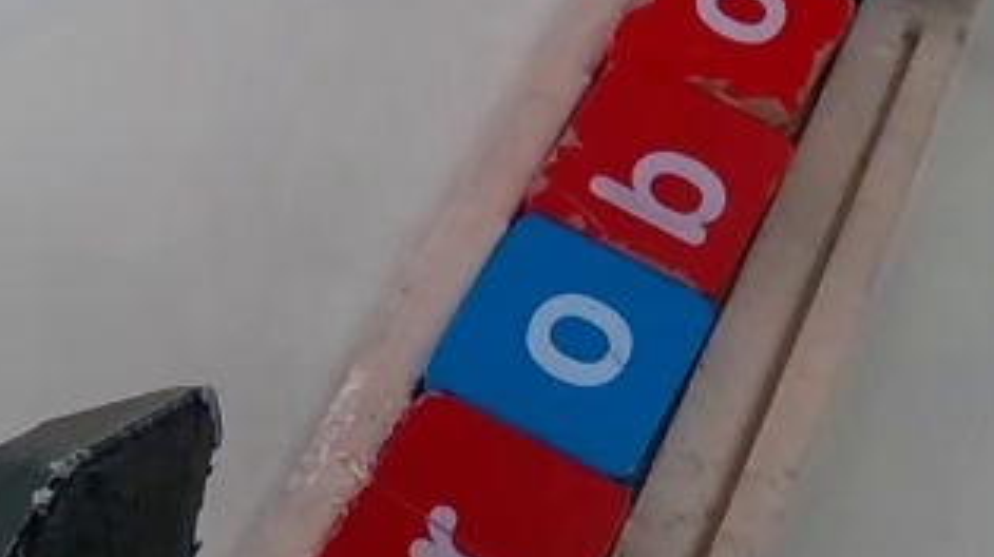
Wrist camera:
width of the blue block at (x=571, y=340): 32 millimeters
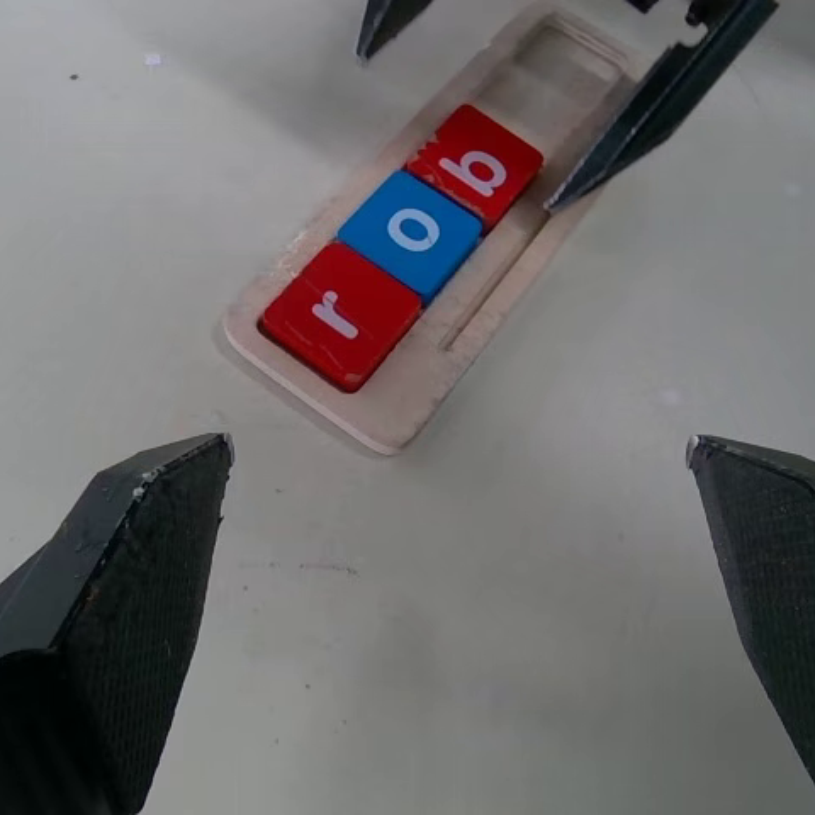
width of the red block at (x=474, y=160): 32 millimeters
